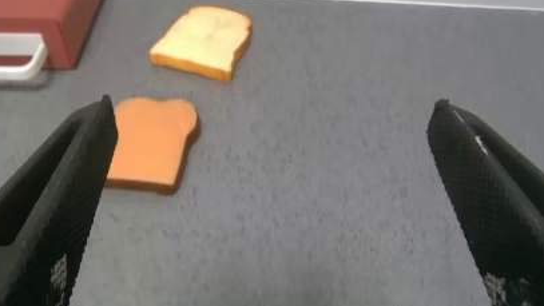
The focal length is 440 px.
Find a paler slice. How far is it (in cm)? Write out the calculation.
Position in the image: (202, 40)
Opposite edges: (168, 31), (243, 49)
Span in pixels = √((243 - 168)² + (49 - 31)²) = 77 px
Actual span ≈ 9.4 cm
Distance from the camera = focal length · actual span / span in pixels = 440 · 9.4 / 77 = 53.7 cm
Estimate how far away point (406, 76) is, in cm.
50.1
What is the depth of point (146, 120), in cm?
43.8
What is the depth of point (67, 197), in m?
0.09
